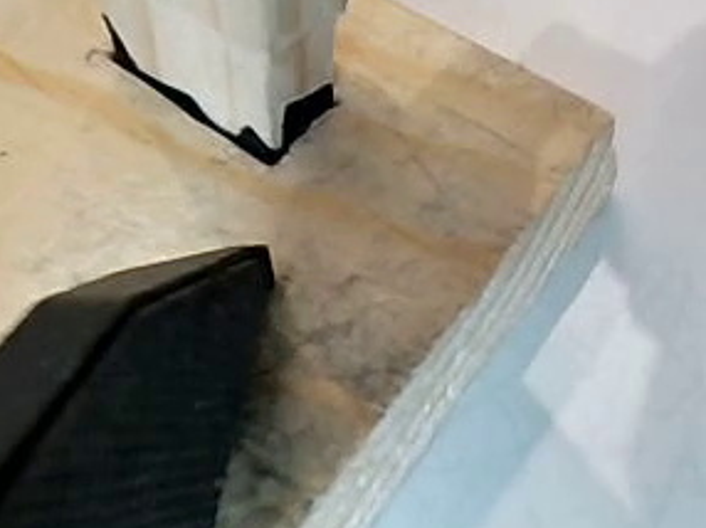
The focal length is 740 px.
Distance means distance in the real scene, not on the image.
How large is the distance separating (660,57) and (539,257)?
5.9 cm

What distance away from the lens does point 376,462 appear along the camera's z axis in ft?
0.338

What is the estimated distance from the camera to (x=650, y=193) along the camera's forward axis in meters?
0.129

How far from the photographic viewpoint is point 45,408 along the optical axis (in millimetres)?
65

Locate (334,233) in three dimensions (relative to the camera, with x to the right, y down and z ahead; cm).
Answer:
(-0.2, -0.4, 10.8)

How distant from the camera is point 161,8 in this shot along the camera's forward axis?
0.329ft

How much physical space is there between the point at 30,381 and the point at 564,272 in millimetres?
85

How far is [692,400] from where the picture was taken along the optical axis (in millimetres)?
113

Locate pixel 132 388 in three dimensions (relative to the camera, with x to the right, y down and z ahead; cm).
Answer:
(-1.9, 1.1, 7.3)

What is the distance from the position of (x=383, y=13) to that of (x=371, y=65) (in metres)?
0.011

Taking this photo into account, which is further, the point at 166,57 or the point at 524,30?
the point at 524,30

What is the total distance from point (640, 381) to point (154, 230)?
78 mm

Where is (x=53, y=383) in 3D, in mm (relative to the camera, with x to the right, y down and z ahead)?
(-24, 10, 67)

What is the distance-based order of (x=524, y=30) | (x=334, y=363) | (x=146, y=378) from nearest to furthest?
(x=146, y=378)
(x=334, y=363)
(x=524, y=30)

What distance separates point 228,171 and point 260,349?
1.13 inches

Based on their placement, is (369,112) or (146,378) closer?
(146,378)

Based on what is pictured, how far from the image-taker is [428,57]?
0.117 meters

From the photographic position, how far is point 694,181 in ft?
0.422

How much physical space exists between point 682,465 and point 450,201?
54 mm

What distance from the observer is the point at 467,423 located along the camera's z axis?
0.390 feet

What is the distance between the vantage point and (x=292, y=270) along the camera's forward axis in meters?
0.107

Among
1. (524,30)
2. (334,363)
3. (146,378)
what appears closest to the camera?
(146,378)
